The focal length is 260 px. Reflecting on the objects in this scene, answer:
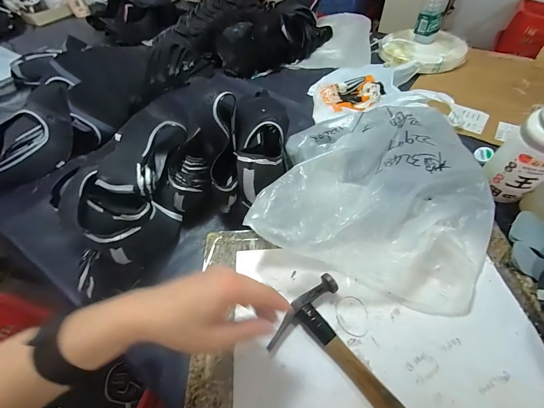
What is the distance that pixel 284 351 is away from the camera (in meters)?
0.33

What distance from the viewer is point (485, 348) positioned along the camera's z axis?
327 mm

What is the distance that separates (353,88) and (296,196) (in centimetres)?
43.1

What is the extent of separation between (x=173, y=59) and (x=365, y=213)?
2.194 ft

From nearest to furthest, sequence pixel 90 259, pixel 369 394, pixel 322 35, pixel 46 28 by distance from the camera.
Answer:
1. pixel 369 394
2. pixel 90 259
3. pixel 322 35
4. pixel 46 28

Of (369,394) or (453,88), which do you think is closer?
(369,394)

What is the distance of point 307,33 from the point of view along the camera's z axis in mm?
830

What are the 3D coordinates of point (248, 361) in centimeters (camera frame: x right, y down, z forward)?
(-3.0, 20.0, 33.1)

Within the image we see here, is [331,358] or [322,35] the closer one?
[331,358]

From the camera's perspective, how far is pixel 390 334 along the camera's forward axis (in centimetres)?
34.3

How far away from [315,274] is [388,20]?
6.339 ft

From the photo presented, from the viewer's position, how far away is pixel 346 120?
1.633ft

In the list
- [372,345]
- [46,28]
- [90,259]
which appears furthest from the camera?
[46,28]

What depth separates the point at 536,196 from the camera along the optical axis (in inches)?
16.89

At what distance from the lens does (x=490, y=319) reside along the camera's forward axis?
1.132ft

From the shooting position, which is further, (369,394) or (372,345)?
(372,345)

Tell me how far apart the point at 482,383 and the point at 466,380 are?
0.02 m

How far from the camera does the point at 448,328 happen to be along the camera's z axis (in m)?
0.35

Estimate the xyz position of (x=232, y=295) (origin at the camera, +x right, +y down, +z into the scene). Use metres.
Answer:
(-0.034, 0.080, 0.226)

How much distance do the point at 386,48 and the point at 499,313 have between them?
0.76 meters

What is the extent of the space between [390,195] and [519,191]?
23.7 cm

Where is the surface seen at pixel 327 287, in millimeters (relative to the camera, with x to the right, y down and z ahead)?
(78, 117, 365)

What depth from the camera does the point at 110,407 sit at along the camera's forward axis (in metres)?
0.80
